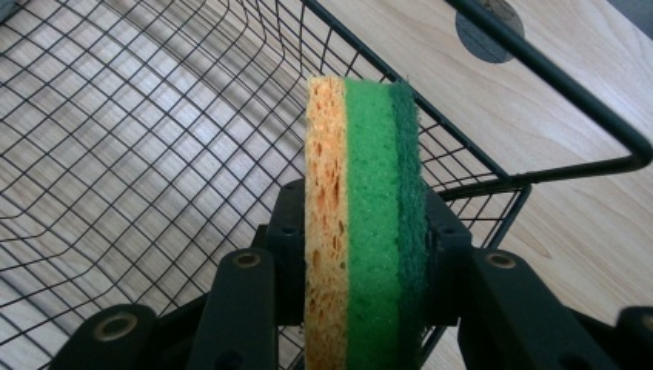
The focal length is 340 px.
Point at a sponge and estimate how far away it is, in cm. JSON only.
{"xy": [365, 225], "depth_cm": 7.0}
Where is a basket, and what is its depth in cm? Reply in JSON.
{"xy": [153, 88], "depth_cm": 17.3}
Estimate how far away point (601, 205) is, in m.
0.211
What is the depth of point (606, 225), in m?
0.209
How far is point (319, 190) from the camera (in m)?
0.072
